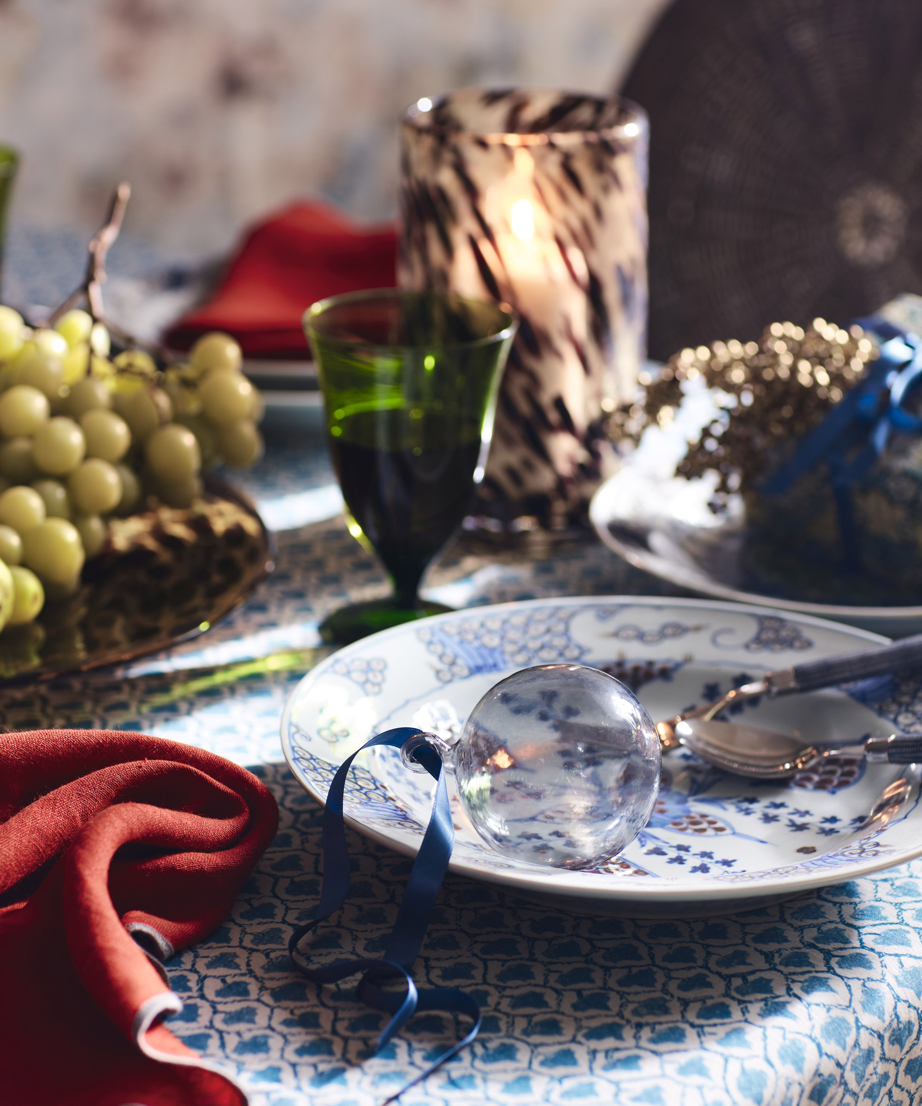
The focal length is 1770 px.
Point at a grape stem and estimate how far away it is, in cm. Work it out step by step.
Location: (100, 278)
Opposite edges: (91, 357), (115, 189)
Span in the image = sqrt((115 - 91)^2 + (357 - 189)^2) = 170 px
Physical span ≈ 7.4 cm
Distance from the camera = focal length * physical span / span in the image = 1770 * 7.4 / 170 = 77.0 cm
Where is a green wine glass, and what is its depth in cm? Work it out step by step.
Location: (404, 428)
Opposite edges: (391, 624), (417, 292)
Span in the image = sqrt((417 - 391)^2 + (624 - 292)^2) = 333 px
Physical span ≈ 13.7 cm
Distance from the camera = focal length * physical span / span in the image = 1770 * 13.7 / 333 = 72.8 cm
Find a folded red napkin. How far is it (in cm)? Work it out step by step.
Location: (291, 278)
Opposite edges: (174, 346), (391, 227)
Span in the image = sqrt((391 - 174)^2 + (346 - 227)^2) = 247 px
Physical span ≈ 14.9 cm
Distance from the camera = focal length * physical span / span in the image = 1770 * 14.9 / 247 = 106.8 cm
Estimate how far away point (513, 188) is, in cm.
80.1
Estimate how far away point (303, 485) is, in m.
0.889
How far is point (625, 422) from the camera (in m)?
0.773
